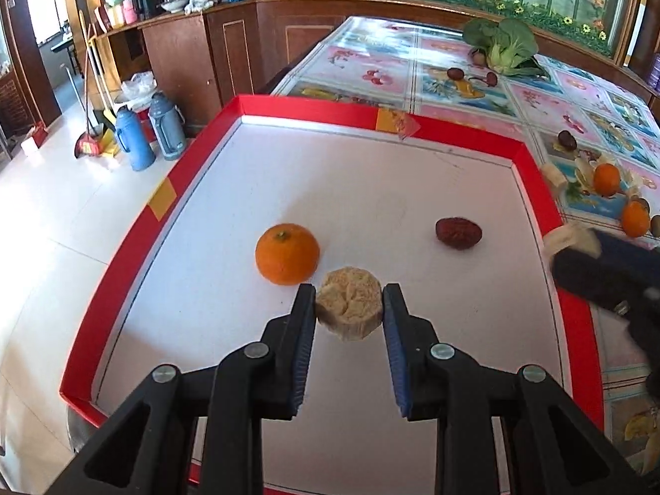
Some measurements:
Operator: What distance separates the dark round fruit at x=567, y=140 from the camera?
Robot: ~281 mm
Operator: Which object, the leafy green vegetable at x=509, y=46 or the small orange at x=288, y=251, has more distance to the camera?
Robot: the leafy green vegetable
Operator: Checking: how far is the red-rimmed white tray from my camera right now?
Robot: ~151 mm
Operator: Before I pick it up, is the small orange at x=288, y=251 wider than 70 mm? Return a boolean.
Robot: false
